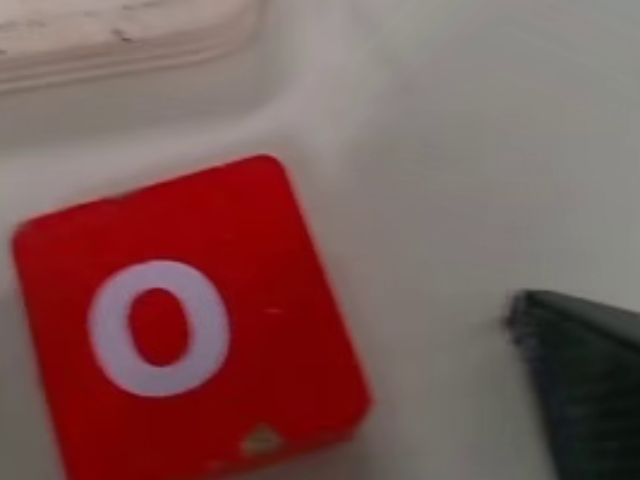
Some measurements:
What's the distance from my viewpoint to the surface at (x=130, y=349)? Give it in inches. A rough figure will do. 4in.
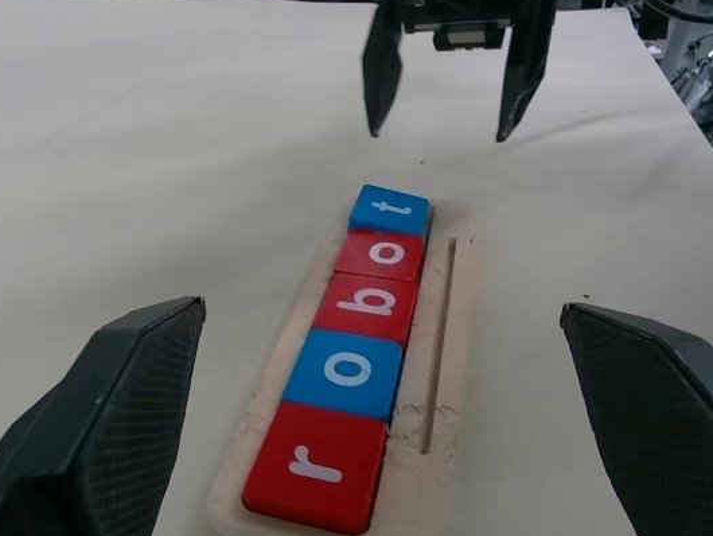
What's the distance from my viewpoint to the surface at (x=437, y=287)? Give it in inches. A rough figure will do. 8in.
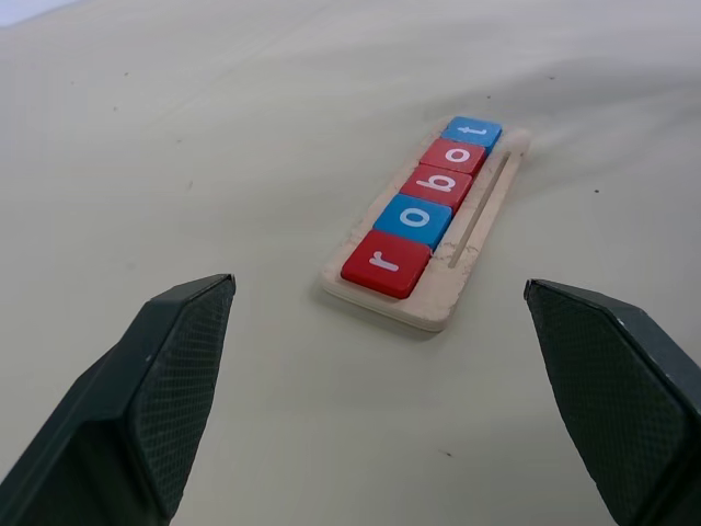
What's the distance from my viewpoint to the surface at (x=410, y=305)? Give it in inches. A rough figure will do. 7in.
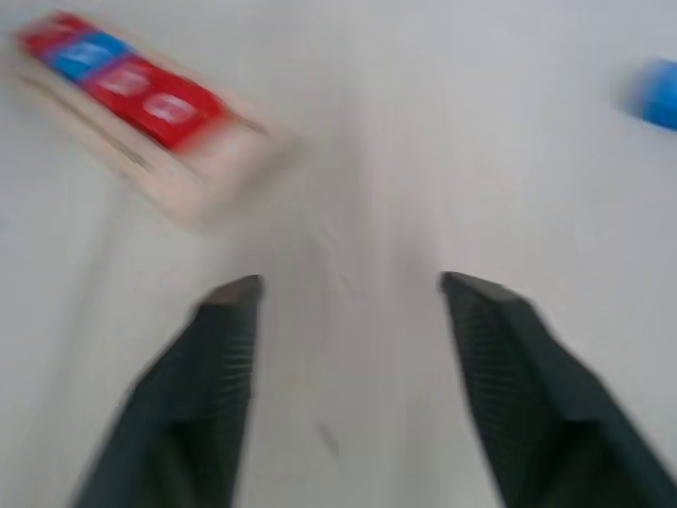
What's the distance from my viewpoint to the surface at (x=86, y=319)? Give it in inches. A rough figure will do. 6in.
